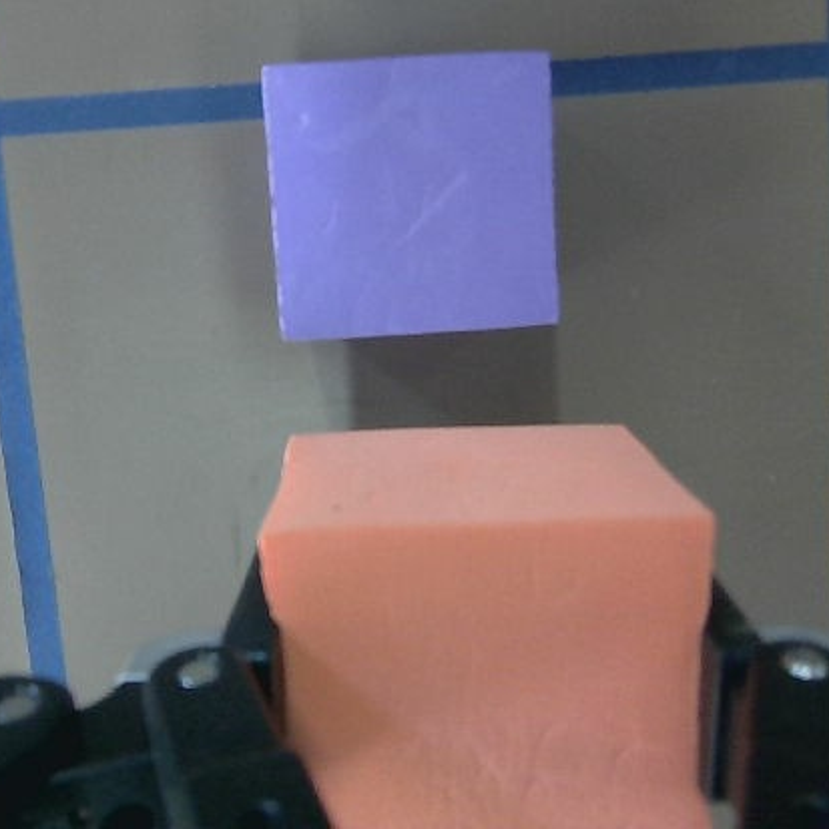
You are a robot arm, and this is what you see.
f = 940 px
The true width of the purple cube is 59 mm.
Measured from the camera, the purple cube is 200 mm away.
